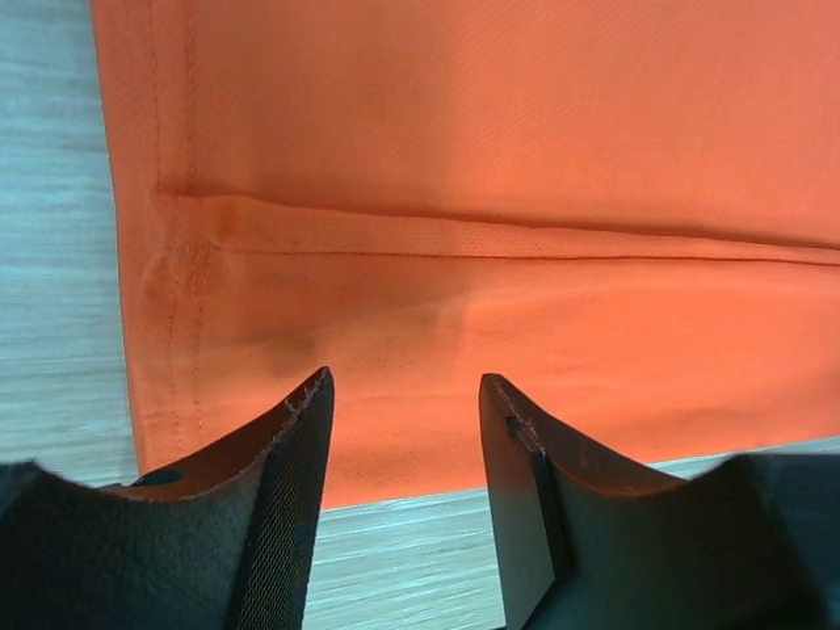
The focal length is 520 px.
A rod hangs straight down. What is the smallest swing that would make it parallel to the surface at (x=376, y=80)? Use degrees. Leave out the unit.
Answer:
90
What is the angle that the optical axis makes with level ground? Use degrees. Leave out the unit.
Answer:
53
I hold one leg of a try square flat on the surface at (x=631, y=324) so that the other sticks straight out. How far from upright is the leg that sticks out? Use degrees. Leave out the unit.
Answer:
0
